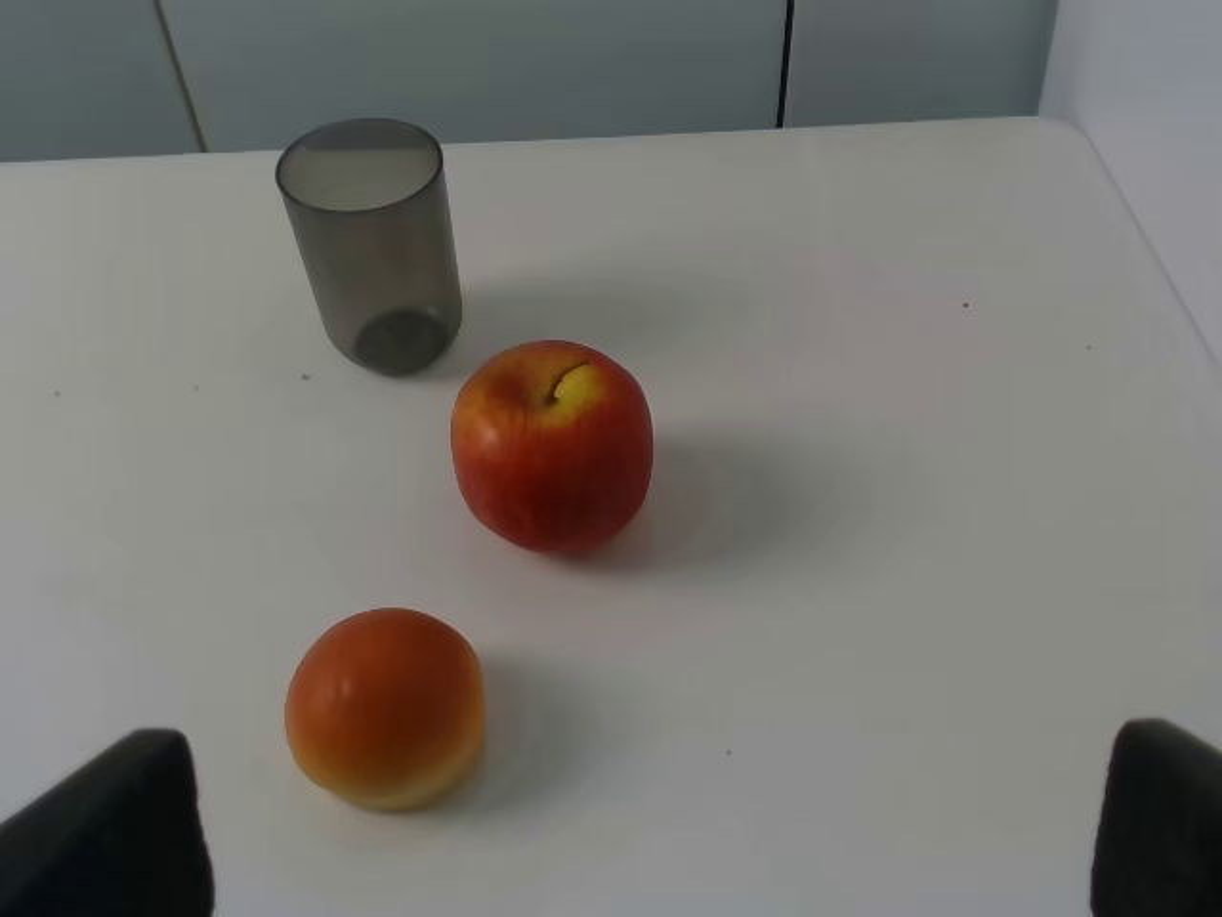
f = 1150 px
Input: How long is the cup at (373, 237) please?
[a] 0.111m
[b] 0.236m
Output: a
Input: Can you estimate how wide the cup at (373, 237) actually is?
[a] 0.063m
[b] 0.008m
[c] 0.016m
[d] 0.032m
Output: a
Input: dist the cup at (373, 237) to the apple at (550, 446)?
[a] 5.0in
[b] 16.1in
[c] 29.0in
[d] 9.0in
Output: a
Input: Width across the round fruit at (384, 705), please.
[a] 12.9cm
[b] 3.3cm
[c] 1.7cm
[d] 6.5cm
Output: d
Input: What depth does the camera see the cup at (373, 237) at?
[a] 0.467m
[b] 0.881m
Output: a
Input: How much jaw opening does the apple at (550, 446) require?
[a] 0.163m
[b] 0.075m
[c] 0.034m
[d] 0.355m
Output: b
